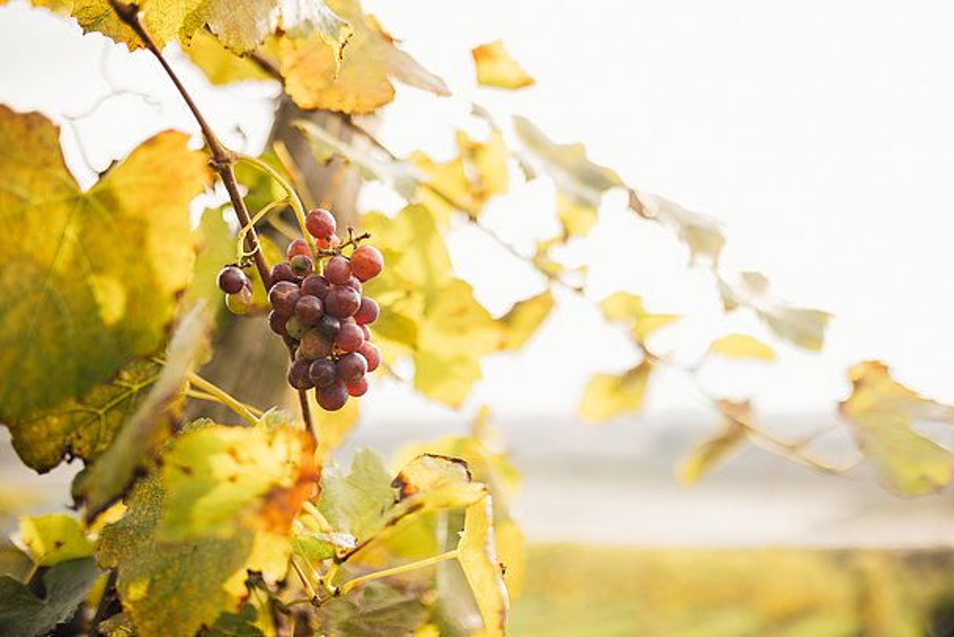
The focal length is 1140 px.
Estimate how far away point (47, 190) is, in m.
0.496
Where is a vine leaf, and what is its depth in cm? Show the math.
Location: (145, 422)
Edge pixels: (87, 518), (207, 317)
Apparent size = √((207 − 87)² + (518 − 317)²) = 234 px
Physical size ≈ 10.3 cm
Distance = focal length × physical size / apparent size = 1140 × 10.3 / 234 = 50.2 cm
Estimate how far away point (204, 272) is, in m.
0.683
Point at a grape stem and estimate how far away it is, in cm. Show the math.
Location: (222, 397)
Edge pixels: (187, 374), (258, 422)
Apparent size = √((258 − 187)² + (422 − 374)²) = 86 px
Physical size ≈ 4.4 cm
Distance = focal length × physical size / apparent size = 1140 × 4.4 / 86 = 58.3 cm
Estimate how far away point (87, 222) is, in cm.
49.1
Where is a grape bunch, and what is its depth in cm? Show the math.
Location: (324, 311)
Edge pixels: (308, 214), (339, 408)
Apparent size = √((339 − 308)² + (408 − 214)²) = 196 px
Physical size ≈ 9.8 cm
Distance = focal length × physical size / apparent size = 1140 × 9.8 / 196 = 57.0 cm
